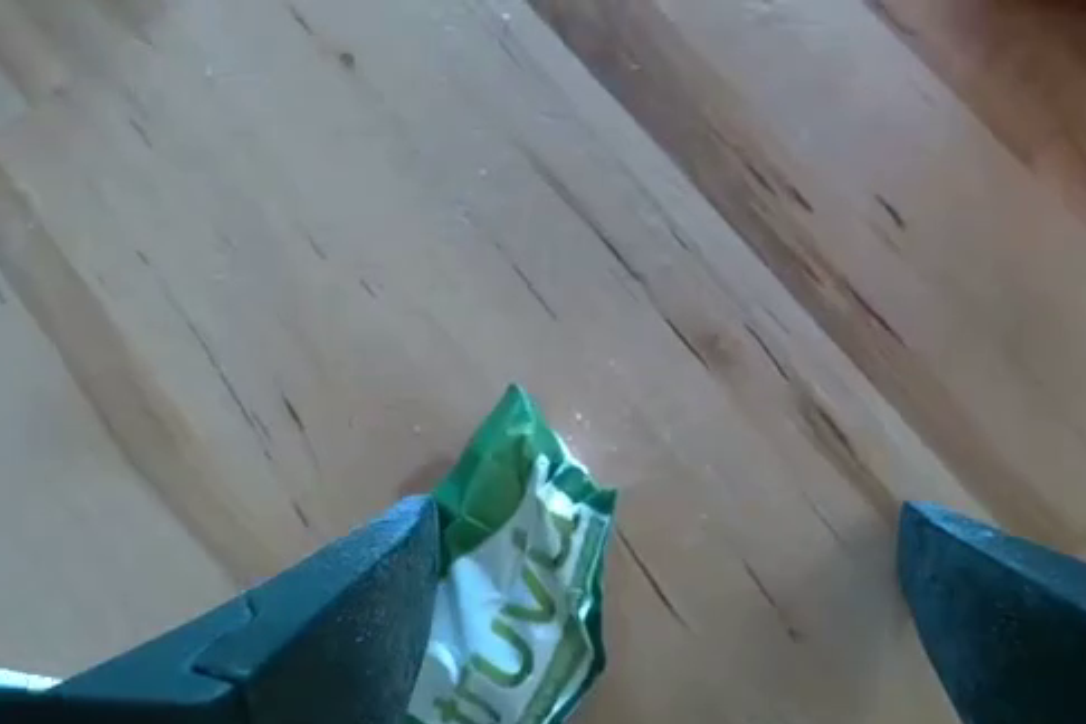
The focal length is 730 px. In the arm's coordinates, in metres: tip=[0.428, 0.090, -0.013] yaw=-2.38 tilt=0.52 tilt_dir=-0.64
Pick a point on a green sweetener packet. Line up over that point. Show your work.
Green sweetener packet: at (512, 669)
Spot straight below the gripper: (682, 528)
Gap right in the picture ~ -0.022 m
Gap up in the picture ~ -0.019 m
Picture right, in the arm's axes = (cos(yaw), sin(yaw)) = (cos(-2.38), sin(-2.38)) = (-0.724, -0.690)
Picture up, in the arm's axes = (-sin(yaw), cos(yaw)) = (0.690, -0.724)
Move = gap right * picture right + gap up * picture up = -0.022 * (-0.724, -0.690) + (-0.019) * (0.690, -0.724) = (0.003, 0.029) m
New position = tip + move = (0.428, 0.090) + (0.003, 0.029) = (0.431, 0.119) m
Distance to move = sqrt(0.003**2 + 0.029**2) = 0.029 m
Lined up already (within 0.02 m)? 0.029 >= 0.02, so no
